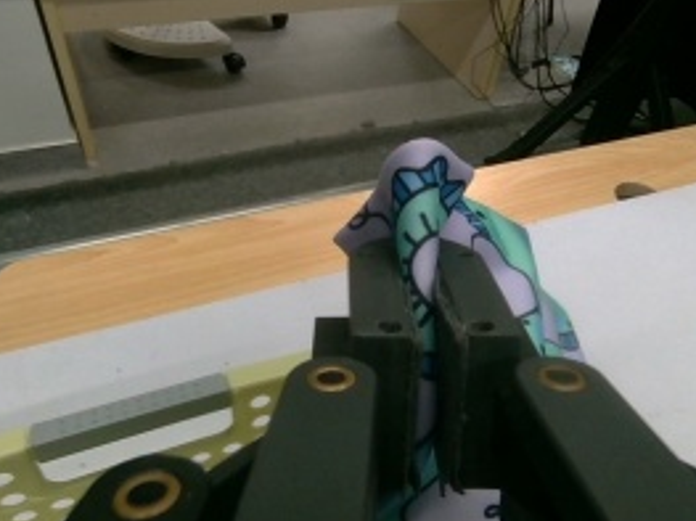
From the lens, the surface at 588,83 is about 1.5 m away.
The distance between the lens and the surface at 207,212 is 1.3 m.
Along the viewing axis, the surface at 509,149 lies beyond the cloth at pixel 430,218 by 1.5 m.
